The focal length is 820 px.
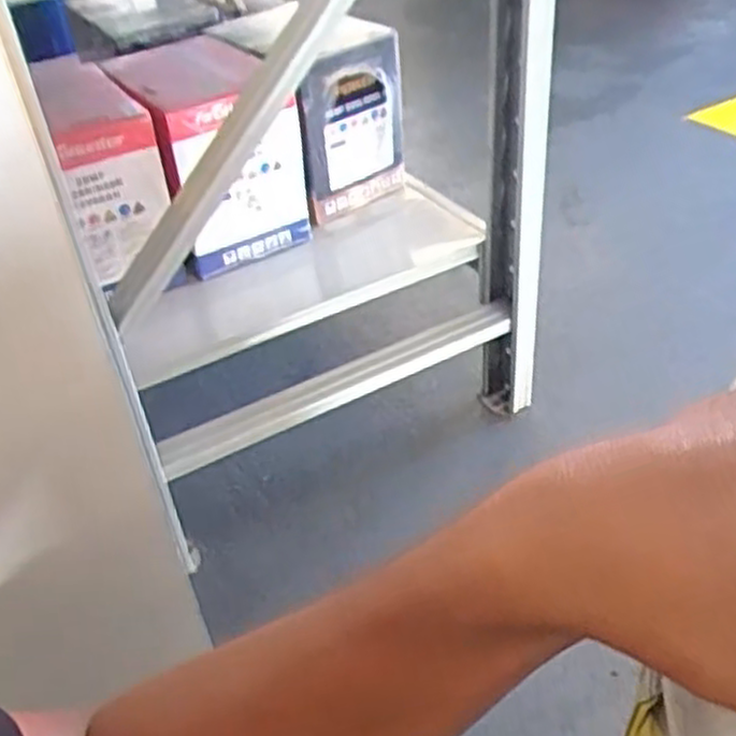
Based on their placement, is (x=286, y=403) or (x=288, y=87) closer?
(x=288, y=87)

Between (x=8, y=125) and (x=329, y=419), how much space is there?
77.2 cm

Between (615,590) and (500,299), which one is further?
(500,299)

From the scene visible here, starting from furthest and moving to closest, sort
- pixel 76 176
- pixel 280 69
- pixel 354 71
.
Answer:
1. pixel 354 71
2. pixel 76 176
3. pixel 280 69

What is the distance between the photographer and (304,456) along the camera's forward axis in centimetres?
119.2

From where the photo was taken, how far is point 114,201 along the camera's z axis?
100.3 cm

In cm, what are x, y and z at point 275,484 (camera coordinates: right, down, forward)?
(-13.6, 17.1, 120.7)

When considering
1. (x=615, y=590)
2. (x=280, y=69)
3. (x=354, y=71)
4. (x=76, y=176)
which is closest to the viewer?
(x=615, y=590)

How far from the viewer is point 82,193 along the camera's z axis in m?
0.987

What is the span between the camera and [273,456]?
46.54 inches

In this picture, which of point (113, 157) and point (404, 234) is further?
point (404, 234)

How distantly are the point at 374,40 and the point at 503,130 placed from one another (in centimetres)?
22.1

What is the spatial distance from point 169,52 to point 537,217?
58.2cm

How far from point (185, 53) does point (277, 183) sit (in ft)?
0.852

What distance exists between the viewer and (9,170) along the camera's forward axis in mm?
445

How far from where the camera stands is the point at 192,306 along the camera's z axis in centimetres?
115.2

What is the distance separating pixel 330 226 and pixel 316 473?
0.364 metres

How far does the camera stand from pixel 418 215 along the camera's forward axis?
1251 mm

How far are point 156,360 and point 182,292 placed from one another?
0.567ft

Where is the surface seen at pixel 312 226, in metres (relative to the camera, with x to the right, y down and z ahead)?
(-0.081, -0.205, 1.190)

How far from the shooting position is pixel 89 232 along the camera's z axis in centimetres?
99.7

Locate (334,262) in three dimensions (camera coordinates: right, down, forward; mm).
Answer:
(-49, -156, 1216)

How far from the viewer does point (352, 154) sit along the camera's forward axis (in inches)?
47.40
